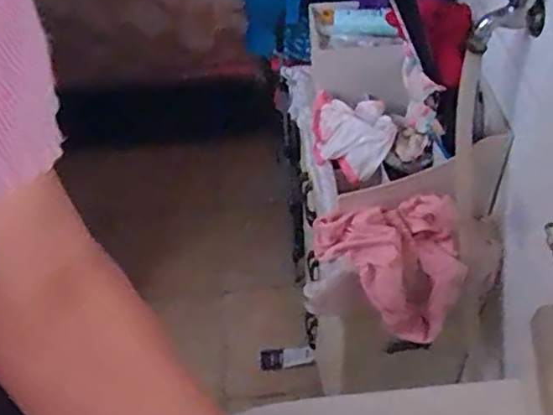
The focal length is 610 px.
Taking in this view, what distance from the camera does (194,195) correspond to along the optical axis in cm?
188.9

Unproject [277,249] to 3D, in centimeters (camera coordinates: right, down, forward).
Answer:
(0.7, 12.2, 178.0)

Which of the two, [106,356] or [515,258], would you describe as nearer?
[106,356]

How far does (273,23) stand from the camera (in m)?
1.173

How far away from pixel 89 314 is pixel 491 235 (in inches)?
25.08

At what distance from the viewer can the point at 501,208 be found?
79.7cm

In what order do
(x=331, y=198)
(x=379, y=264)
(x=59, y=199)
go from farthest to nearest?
(x=331, y=198)
(x=379, y=264)
(x=59, y=199)

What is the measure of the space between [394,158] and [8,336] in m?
0.607

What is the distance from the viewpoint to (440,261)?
0.805 metres

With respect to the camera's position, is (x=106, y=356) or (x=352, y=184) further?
(x=352, y=184)

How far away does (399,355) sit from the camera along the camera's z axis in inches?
37.84

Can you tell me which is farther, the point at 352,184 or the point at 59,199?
the point at 352,184

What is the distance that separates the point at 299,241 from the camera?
1.540 meters

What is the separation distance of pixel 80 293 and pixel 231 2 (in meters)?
1.803

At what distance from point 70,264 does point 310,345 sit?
3.547 feet

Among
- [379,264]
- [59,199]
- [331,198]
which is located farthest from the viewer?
[331,198]

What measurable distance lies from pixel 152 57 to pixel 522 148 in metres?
1.680

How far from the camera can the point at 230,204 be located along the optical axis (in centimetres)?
186.4

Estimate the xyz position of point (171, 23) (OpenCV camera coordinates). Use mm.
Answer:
(-338, -606, 2102)

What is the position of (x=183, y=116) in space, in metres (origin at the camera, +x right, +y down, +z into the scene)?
(-0.284, -0.285, 1.976)

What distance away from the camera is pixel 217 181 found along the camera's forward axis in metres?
1.897

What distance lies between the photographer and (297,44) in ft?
3.676

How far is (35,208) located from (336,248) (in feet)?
1.728
